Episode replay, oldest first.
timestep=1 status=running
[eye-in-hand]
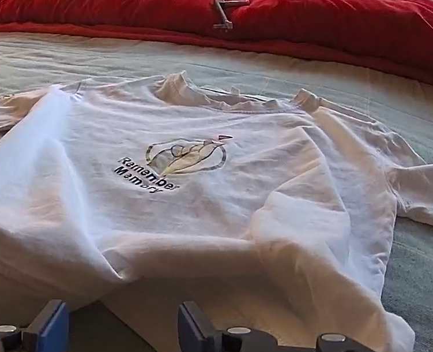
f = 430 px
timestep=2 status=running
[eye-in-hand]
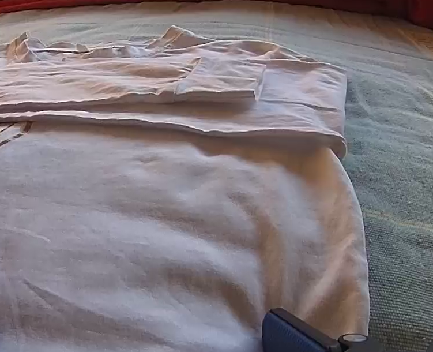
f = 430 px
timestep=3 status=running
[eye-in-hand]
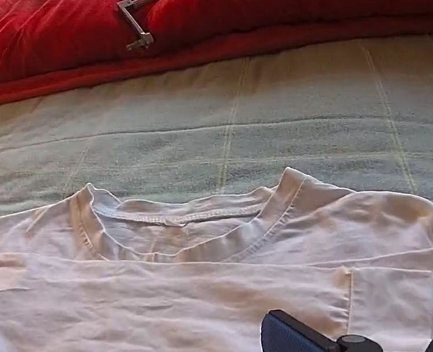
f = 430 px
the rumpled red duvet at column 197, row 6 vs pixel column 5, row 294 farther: the rumpled red duvet at column 197, row 6
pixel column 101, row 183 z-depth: 40.3 cm
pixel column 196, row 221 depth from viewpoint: 32.8 cm
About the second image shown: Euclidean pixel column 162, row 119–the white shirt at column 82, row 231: 10.1 cm
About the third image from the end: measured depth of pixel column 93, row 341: 23.2 cm
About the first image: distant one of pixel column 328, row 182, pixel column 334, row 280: pixel column 328, row 182
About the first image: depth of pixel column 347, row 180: 39.7 cm
